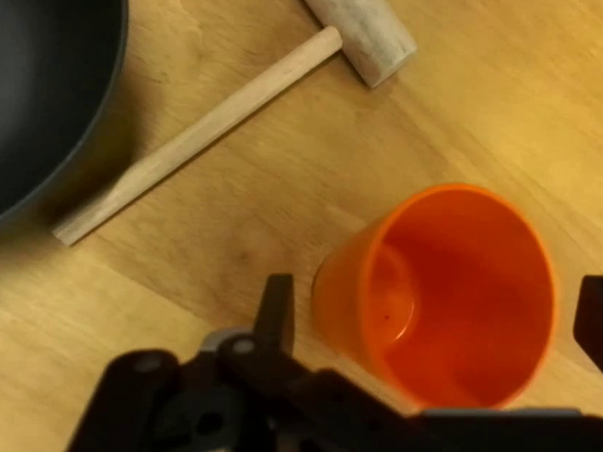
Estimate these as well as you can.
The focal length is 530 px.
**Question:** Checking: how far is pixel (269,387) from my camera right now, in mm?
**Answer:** Pixel (269,387) sits about 97 millimeters away.

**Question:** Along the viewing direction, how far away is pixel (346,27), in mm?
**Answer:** It's 244 millimeters away.

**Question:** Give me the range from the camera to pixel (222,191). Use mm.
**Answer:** 243 millimeters, roughly.

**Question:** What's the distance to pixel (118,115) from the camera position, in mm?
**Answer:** About 236 millimeters from the camera.

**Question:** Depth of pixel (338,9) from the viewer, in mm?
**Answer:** About 243 millimeters from the camera.

